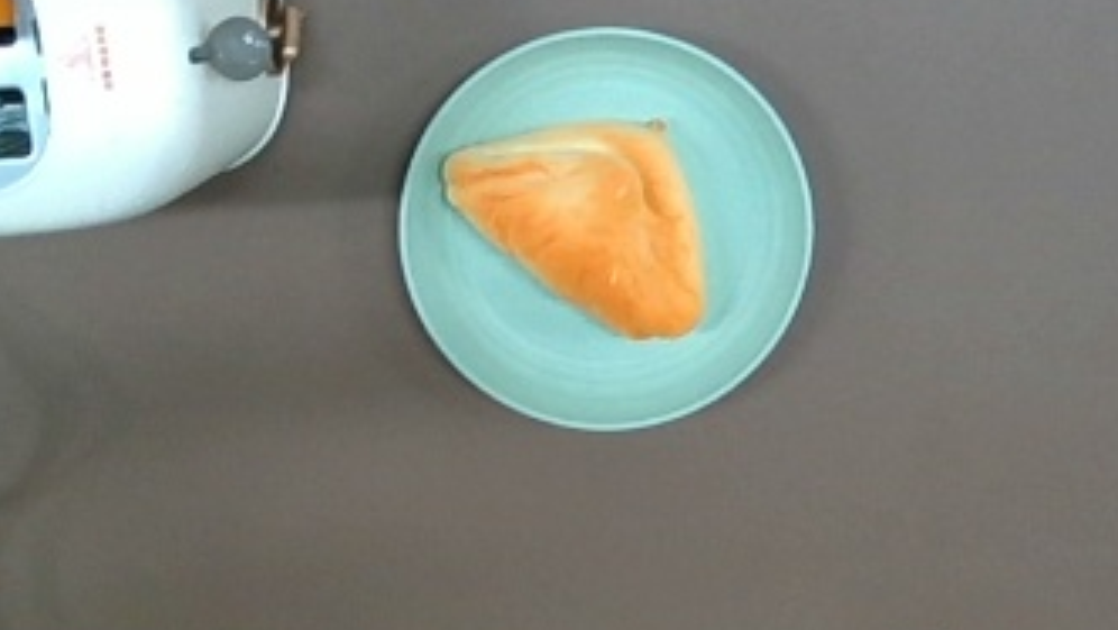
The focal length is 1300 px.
Q1. Does the plate at [729, 308] come in wider than 10 cm?
1. No
2. Yes
A1. 2.

Q2. Camera stays still; the plate at [729, 308] moves. Right or left to be horizontally centred?
1. left
2. right
A2. 1.

